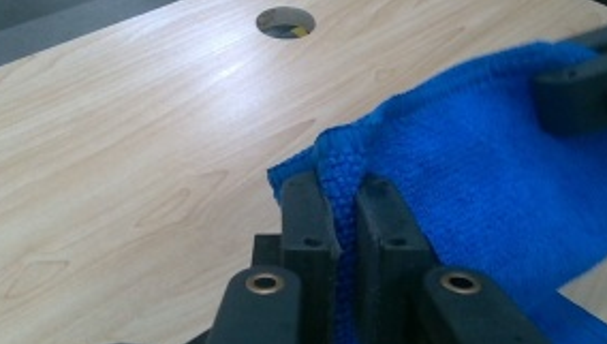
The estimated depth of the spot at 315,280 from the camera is 0.077 m.
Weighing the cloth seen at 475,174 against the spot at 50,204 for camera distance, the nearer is the cloth seen at 475,174.
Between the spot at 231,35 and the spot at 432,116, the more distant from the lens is the spot at 231,35.
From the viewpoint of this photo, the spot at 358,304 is 0.088 m away.
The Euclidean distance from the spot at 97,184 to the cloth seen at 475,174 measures 0.219 m.
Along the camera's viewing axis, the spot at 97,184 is 0.265 m out.
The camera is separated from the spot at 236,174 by 0.277 m.
